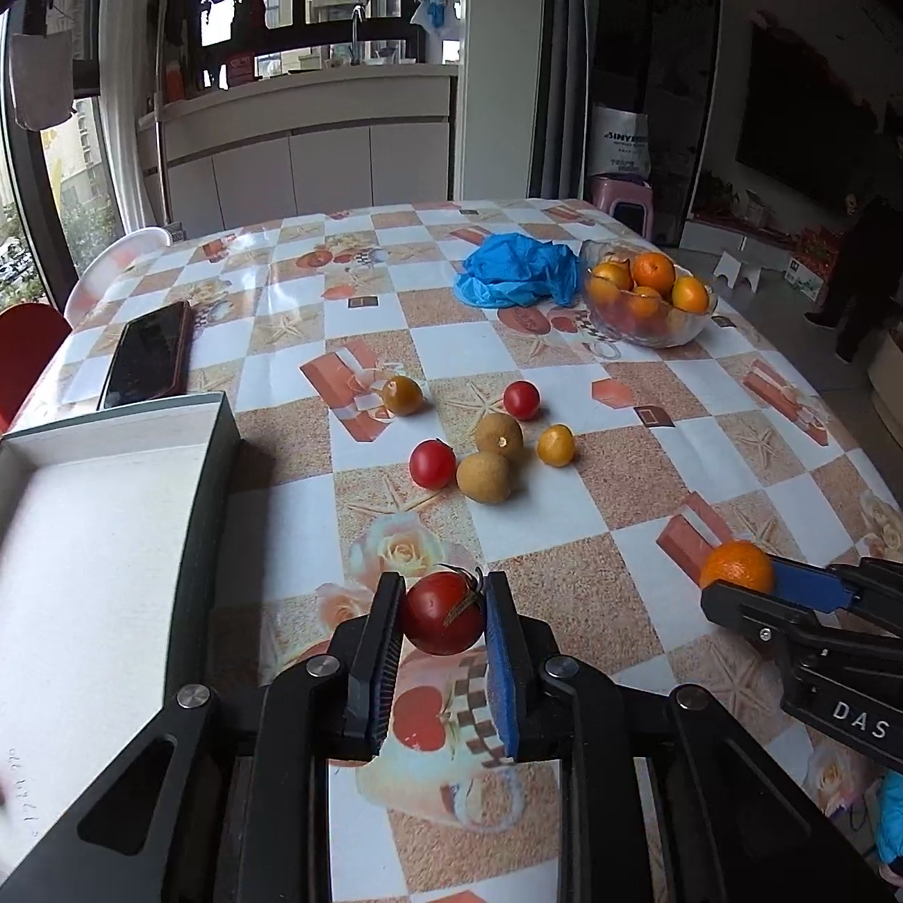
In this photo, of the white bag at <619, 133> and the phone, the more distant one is the white bag.
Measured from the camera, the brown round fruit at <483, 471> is 20cm away.
